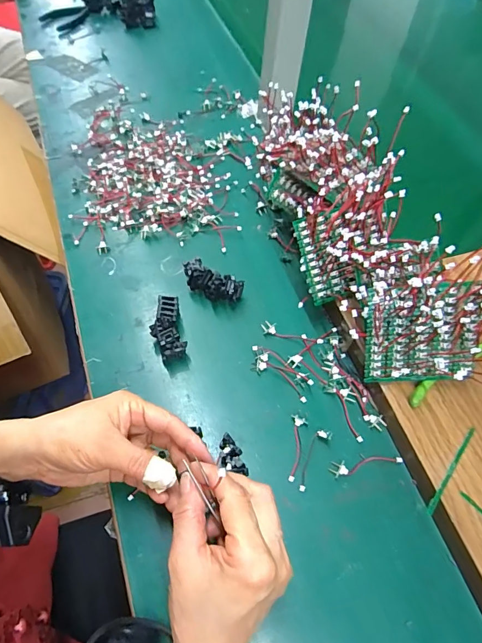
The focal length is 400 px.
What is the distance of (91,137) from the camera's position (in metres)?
0.59

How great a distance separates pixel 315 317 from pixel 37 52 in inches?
26.90

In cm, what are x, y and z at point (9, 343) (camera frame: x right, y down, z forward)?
(-31.1, 3.2, 50.4)

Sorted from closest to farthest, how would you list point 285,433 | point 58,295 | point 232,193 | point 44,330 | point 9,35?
1. point 285,433
2. point 232,193
3. point 44,330
4. point 58,295
5. point 9,35

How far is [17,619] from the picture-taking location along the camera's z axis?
23.7 cm

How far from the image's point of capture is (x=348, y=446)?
35.4cm

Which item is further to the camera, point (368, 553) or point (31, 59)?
point (31, 59)

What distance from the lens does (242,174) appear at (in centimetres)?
54.2

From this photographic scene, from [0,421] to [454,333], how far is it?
36.5cm

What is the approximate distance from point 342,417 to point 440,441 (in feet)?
0.26

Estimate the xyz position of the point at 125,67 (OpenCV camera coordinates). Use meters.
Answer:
(-0.195, -0.409, 0.709)

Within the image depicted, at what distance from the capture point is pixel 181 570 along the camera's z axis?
0.21 m

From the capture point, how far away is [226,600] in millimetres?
200

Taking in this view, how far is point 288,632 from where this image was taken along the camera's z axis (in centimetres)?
27.5

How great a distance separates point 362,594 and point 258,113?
1.983 ft

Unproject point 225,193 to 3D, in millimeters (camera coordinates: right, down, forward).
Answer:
(-23, -155, 530)

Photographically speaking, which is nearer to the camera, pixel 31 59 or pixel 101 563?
pixel 101 563

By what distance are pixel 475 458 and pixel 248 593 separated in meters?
0.23

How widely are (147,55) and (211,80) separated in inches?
6.03

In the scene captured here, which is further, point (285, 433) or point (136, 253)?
point (136, 253)

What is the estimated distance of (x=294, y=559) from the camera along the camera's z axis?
303mm

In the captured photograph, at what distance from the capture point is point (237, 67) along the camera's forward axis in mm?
667

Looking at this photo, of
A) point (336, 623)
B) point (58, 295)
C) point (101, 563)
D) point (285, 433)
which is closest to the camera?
point (336, 623)
